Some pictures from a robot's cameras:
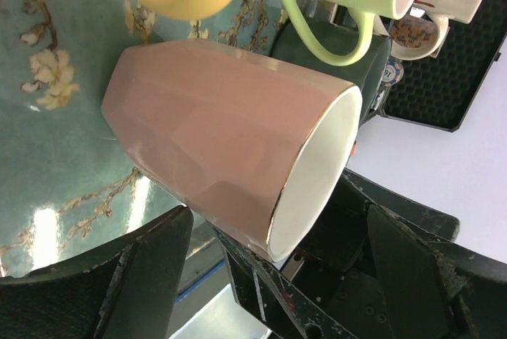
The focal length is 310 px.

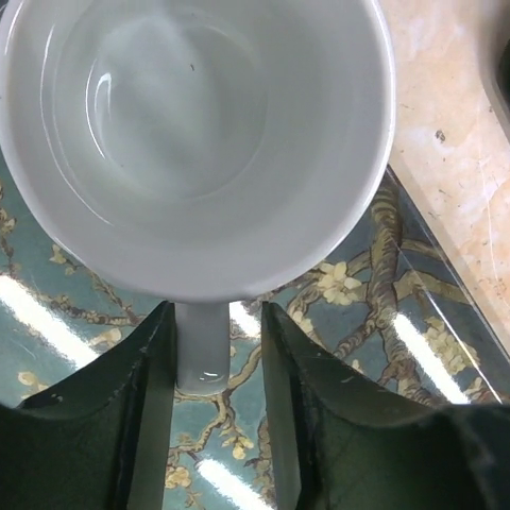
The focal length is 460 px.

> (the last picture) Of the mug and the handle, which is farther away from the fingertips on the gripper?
mug
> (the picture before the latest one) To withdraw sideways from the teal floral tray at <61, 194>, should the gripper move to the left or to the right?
right
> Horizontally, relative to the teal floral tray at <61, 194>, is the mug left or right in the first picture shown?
right
